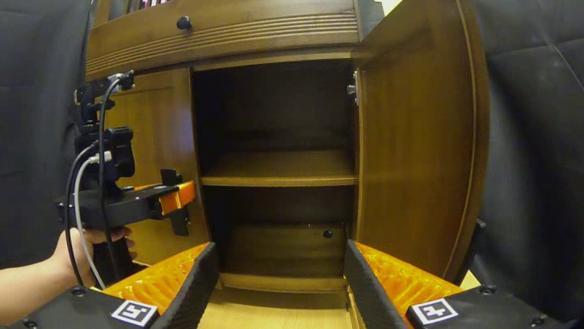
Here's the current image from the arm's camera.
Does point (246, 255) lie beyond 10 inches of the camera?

Yep.

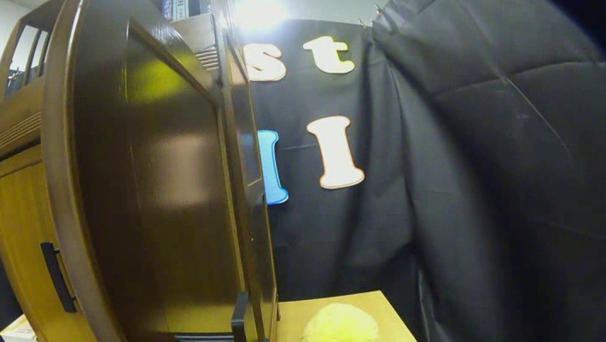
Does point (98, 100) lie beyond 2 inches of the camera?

Yep.

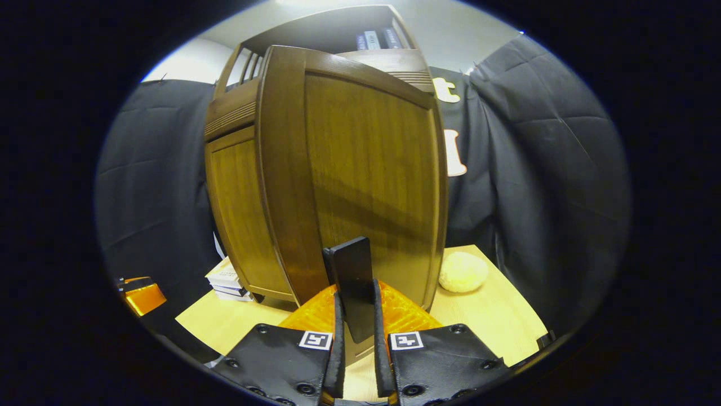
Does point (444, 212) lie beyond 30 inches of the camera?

Nope.

